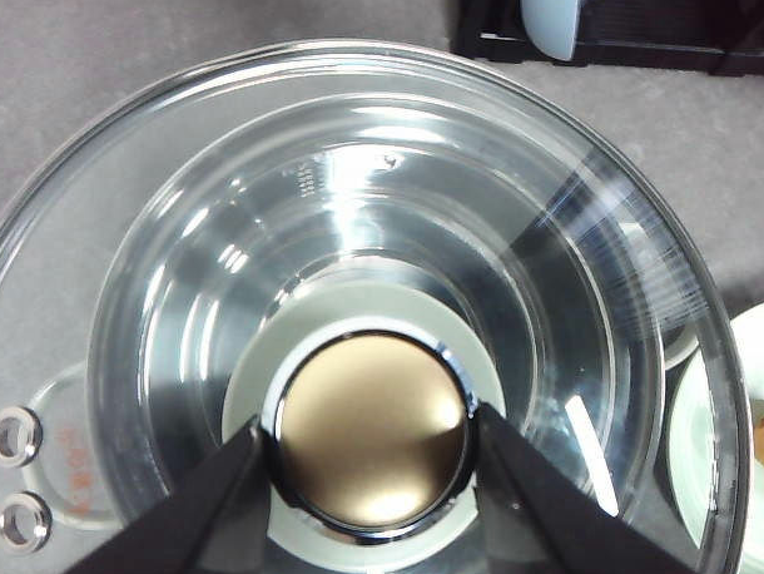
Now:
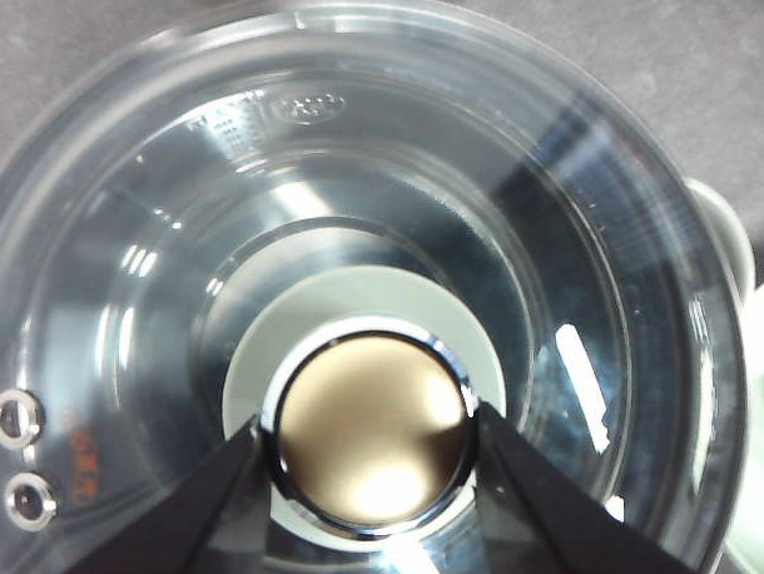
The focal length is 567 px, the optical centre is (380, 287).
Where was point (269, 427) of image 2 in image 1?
moved
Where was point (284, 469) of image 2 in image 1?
moved
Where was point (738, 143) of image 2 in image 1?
[712, 204]
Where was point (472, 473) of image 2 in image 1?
moved
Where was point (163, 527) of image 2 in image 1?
on the gripper
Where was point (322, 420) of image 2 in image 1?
moved
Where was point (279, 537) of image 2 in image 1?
on the gripper
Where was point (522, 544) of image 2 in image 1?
on the gripper
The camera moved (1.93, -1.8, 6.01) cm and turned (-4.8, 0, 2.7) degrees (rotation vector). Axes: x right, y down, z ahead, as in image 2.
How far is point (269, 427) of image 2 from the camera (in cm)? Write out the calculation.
Same point in image 1: it moved, so can't triangulate
Depth ≈ 9.4 cm
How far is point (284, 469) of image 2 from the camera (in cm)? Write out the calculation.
Same point in image 1: it moved, so can't triangulate
Depth ≈ 9.3 cm
